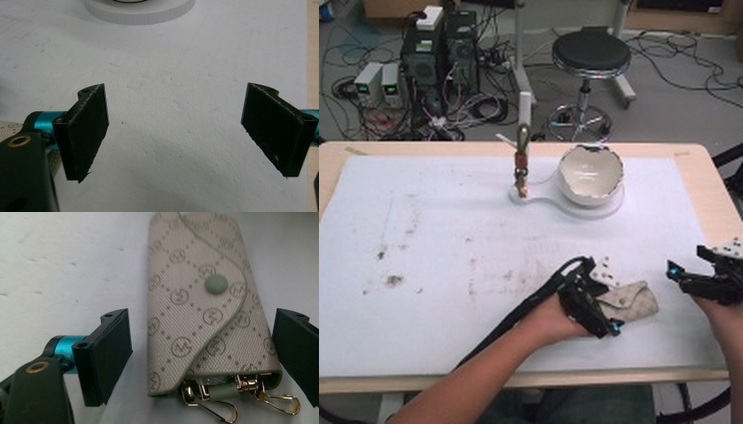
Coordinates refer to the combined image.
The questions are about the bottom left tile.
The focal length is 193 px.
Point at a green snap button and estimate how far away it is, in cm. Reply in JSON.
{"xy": [215, 284], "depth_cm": 10.9}
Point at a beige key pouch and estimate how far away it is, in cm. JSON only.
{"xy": [205, 305], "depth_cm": 10.5}
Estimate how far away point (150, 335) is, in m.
0.10
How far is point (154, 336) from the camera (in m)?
0.10
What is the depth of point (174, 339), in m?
0.10
